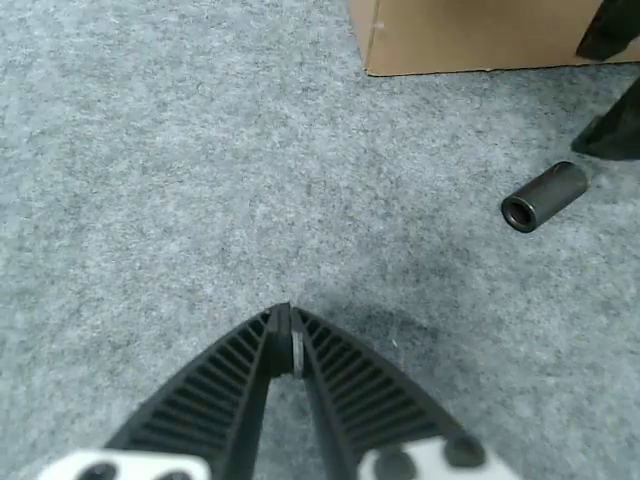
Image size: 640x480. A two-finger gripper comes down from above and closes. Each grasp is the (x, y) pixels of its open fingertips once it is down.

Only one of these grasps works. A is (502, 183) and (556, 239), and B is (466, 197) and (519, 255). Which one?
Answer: A

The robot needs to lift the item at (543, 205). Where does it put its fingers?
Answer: [[507, 172], [574, 235]]

